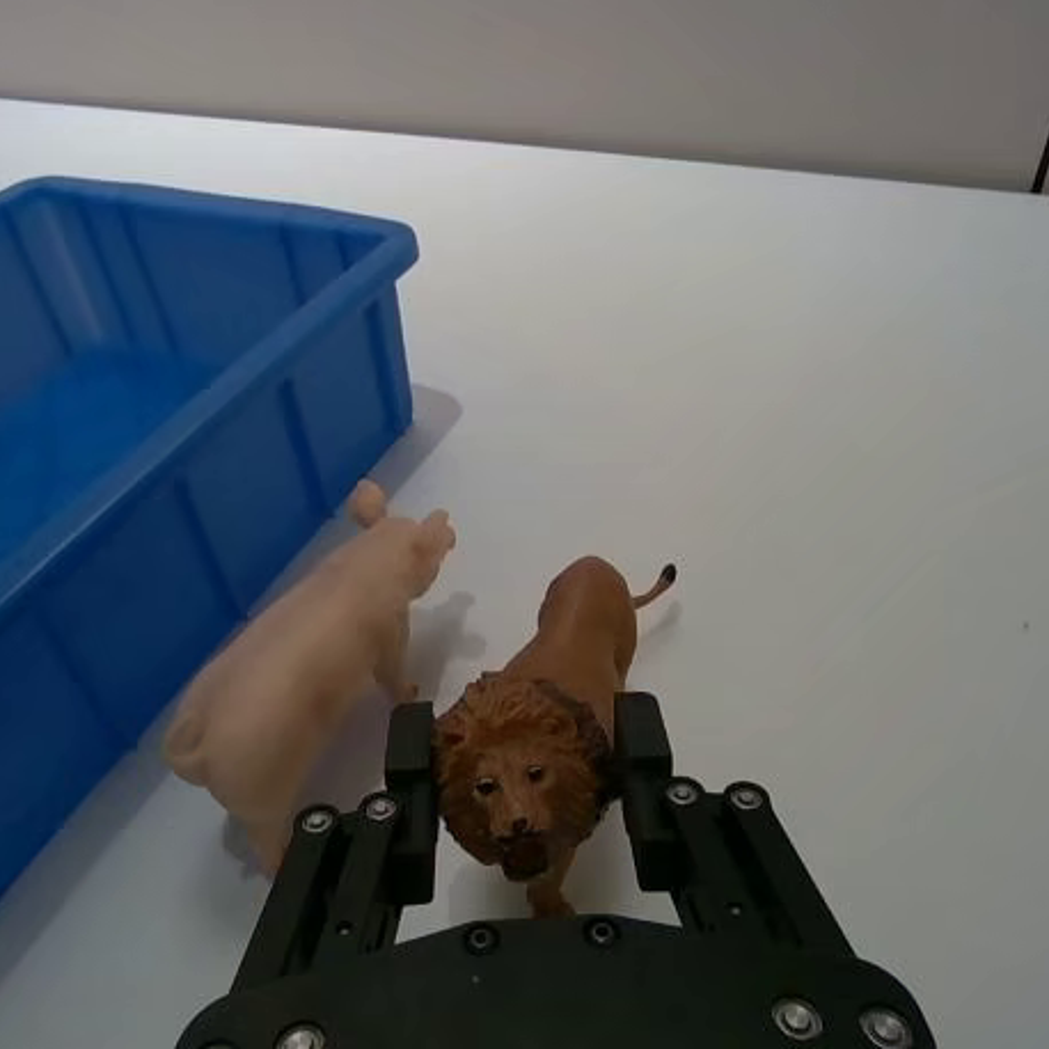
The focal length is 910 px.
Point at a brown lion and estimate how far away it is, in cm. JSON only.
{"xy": [580, 619], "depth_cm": 18.6}
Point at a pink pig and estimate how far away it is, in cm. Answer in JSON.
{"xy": [310, 692], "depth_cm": 19.2}
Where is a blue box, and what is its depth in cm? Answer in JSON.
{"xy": [266, 466], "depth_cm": 26.1}
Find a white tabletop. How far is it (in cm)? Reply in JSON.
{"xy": [917, 388], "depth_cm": 33.0}
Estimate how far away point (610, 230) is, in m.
0.442
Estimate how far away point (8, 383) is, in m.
0.355
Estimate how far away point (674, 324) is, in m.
0.377
